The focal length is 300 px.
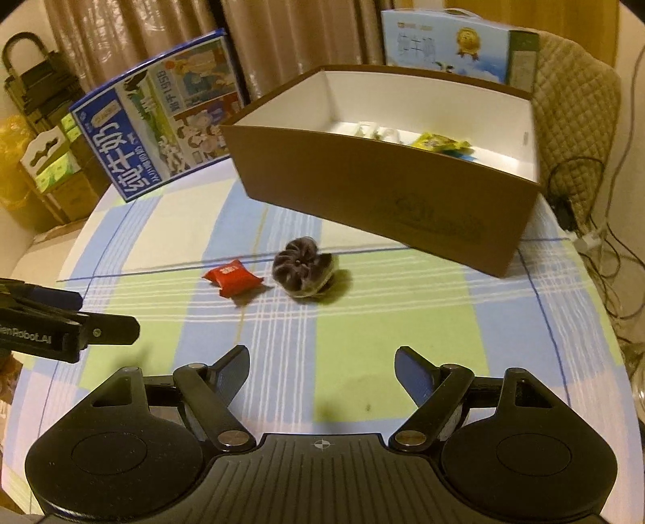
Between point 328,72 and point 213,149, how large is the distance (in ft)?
0.772

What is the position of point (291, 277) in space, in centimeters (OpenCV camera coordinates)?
(-2.8, -0.1, 27.1)

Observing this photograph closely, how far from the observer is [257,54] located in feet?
3.579

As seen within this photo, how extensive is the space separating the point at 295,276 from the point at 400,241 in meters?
0.120

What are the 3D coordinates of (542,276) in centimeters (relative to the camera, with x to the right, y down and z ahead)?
(23.3, -0.2, 25.6)

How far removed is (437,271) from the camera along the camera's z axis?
11.23 inches

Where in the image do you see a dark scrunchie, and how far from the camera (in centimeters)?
[302,269], 27.0 centimeters

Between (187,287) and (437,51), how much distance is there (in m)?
0.528

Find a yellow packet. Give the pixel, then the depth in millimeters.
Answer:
(437,143), 370 millimeters

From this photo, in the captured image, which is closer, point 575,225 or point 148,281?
point 148,281

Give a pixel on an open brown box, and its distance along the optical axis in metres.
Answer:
(363, 181), 0.270 metres

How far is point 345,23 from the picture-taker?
3.085ft

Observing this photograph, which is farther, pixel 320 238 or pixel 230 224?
pixel 230 224

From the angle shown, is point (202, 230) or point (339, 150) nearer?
point (339, 150)

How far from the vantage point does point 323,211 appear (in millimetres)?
340

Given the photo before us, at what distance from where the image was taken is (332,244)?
32.8cm

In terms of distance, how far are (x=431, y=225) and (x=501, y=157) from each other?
0.239 m

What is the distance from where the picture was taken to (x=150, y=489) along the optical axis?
37mm

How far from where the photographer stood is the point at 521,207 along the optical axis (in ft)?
0.635

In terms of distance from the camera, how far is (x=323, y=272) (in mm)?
266
